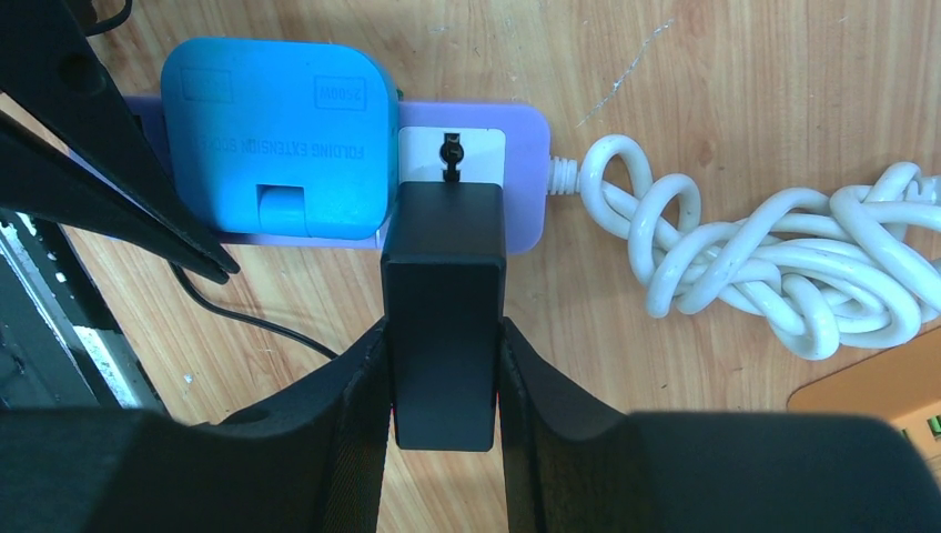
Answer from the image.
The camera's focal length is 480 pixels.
In the camera's view, should the gripper head right or left to get from the blue adapter to the purple power strip?
Right.

Would the NumPy slice img[:, img.shape[1] // 2:] include the blue adapter?
No.

